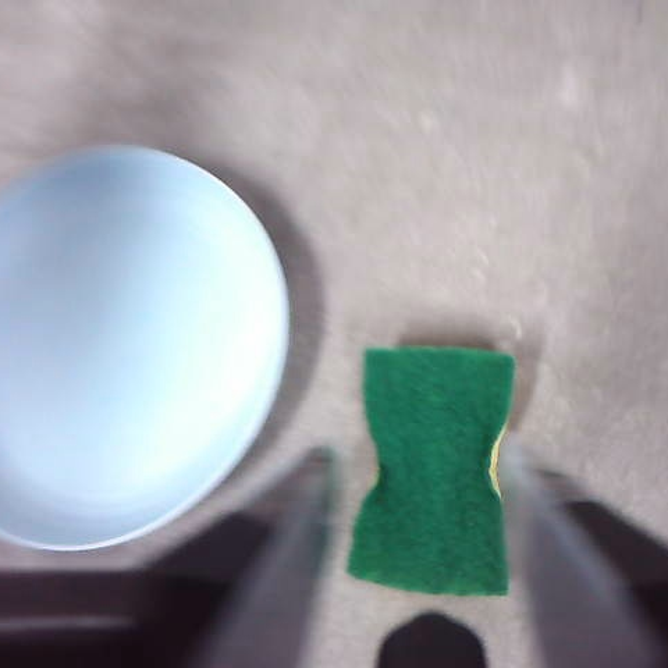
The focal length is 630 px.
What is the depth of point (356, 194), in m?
0.331
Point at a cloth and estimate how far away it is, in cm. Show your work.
Pixel: (434, 469)
Endpoints: (427, 591), (435, 346)
Span in the image = √((435 − 427)² + (591 − 346)²) = 245 px
Physical span ≈ 9.9 cm
Depth = focal length × physical span / span in the image = 630 × 9.9 / 245 = 25.5 cm
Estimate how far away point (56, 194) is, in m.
0.335
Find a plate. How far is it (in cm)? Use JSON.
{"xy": [112, 344], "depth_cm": 32.4}
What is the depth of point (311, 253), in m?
0.327
